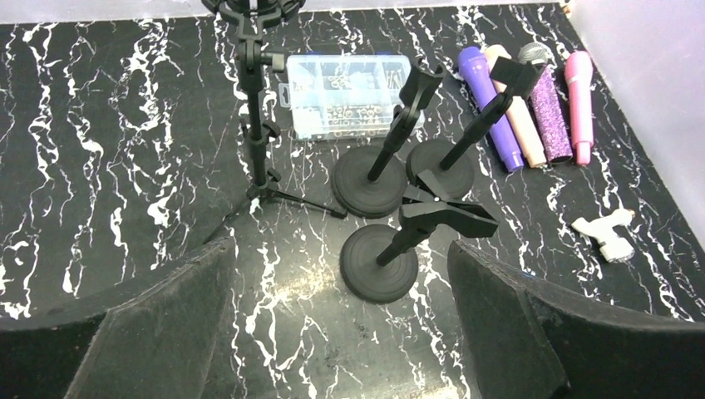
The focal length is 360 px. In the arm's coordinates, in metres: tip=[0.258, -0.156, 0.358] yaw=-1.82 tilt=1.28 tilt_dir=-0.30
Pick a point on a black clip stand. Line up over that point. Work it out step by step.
Black clip stand: pixel (368, 179)
Spot straight below the gripper: (297, 319)
Gap right in the picture ≈ 0.092 m
Gap up in the picture ≈ 0.196 m
Picture right, in the arm's axes = (cos(yaw), sin(yaw)) = (cos(-1.82), sin(-1.82)) = (-0.247, -0.969)
Picture up, in the arm's axes = (-sin(yaw), cos(yaw)) = (0.969, -0.247)
Move = gap right · picture right + gap up · picture up = 0.092 · (-0.247, -0.969) + 0.196 · (0.969, -0.247) = (0.167, -0.138) m
Goal = tip + move = (0.258, -0.156) + (0.167, -0.138) = (0.425, -0.294) m
Length of the move = √(0.167² + (-0.138)²) = 0.217 m
Lined up before the move (within 0.02 m)? 0.217 ≥ 0.02, so no
